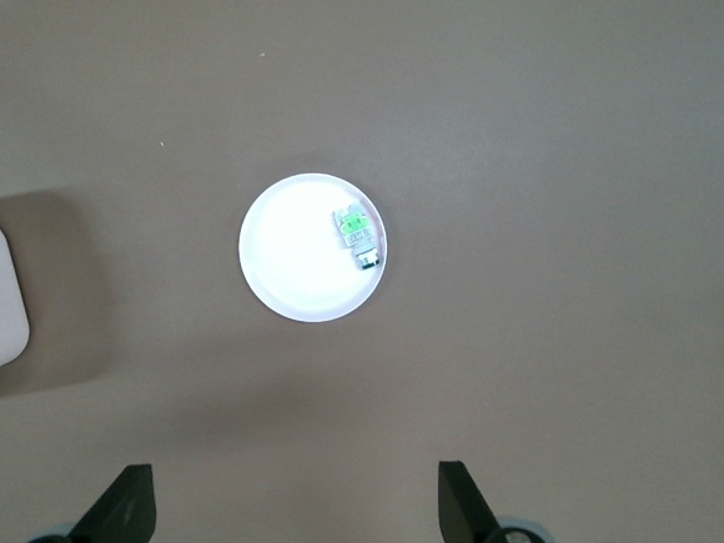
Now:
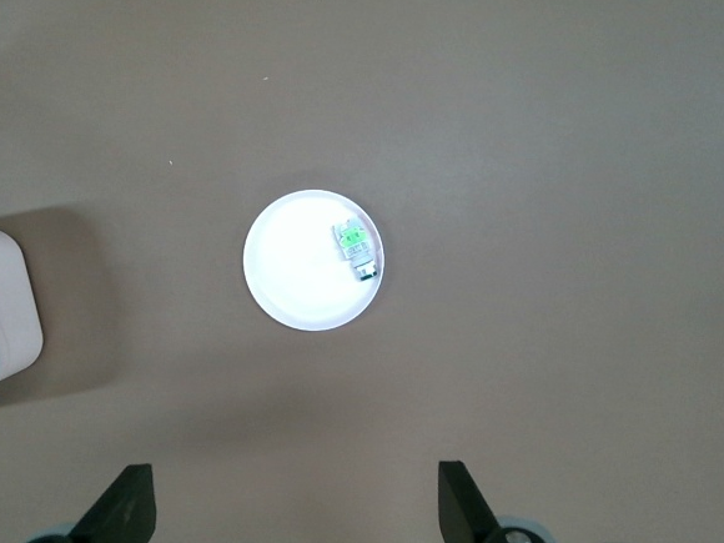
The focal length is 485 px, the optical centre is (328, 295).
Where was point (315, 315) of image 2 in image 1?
[314, 305]
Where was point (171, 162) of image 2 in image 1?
[163, 144]
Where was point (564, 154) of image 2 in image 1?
[578, 136]
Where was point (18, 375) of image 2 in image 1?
[1, 368]
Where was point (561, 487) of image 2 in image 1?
[569, 484]
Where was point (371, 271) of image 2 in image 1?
[373, 259]
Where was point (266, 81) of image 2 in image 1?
[263, 58]
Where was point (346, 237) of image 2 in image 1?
[347, 224]
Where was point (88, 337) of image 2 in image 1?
[76, 328]
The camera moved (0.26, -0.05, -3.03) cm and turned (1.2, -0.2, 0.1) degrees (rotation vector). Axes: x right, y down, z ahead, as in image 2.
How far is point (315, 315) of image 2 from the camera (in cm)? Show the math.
In image 1: (314, 305)
Lens distortion: small
Corrected for the turn = (314, 305) rotated by (-1.2, 0.2, -0.1) degrees = (316, 315)
Disparity in x = 316 - 315 = 1 px, too small to triangulate
Depth by eye ≈ 65.1 cm
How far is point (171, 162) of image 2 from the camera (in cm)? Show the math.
In image 1: (163, 144)
Lens distortion: small
Corrected for the turn = (163, 144) rotated by (-1.2, 0.2, -0.1) degrees = (166, 156)
Disparity in y = 156 - 162 = -6 px, too small to triangulate
Depth by eye ≈ 64.4 cm
